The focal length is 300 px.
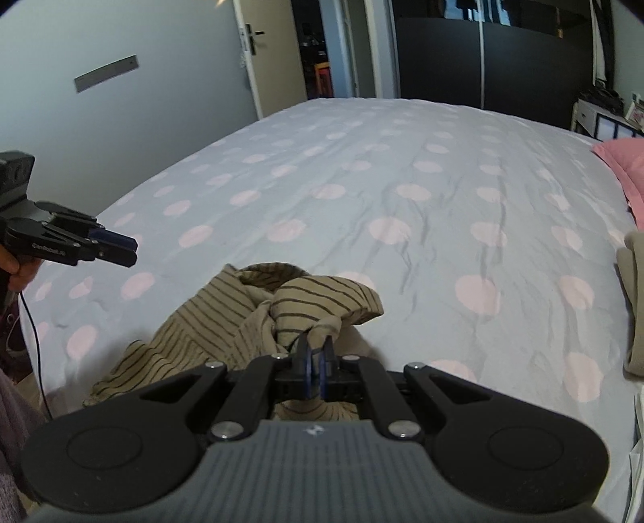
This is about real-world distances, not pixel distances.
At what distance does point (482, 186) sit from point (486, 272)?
28.1 cm

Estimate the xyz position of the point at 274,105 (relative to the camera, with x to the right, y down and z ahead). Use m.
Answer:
(-0.326, -1.308, 2.069)

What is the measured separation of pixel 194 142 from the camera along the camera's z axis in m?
1.738

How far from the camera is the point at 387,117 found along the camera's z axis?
102.9 centimetres

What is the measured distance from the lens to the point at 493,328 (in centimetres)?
32.2

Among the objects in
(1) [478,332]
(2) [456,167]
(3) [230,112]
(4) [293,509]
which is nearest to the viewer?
(4) [293,509]

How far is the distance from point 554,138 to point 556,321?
0.978 metres

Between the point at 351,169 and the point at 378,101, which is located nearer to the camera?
the point at 351,169

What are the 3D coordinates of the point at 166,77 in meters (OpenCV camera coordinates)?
(-0.921, -1.207, 1.400)

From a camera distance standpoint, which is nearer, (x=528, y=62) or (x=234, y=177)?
(x=234, y=177)

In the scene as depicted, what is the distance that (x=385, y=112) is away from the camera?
1091 millimetres

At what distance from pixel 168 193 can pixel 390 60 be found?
1873 mm

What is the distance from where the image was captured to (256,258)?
47.2cm

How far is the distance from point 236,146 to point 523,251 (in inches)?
36.78

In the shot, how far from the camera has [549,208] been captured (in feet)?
1.581

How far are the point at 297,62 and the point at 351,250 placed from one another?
2426 mm

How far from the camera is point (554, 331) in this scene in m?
0.296

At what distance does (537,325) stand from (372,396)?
362mm

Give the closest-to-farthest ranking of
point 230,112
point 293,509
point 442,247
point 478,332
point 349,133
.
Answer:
point 293,509 → point 478,332 → point 442,247 → point 349,133 → point 230,112

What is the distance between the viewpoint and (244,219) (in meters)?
0.569

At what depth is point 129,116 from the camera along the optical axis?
1322mm

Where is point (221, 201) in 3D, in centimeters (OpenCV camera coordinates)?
(-21.3, -16.3, 64.5)

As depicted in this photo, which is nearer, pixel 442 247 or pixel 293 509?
pixel 293 509
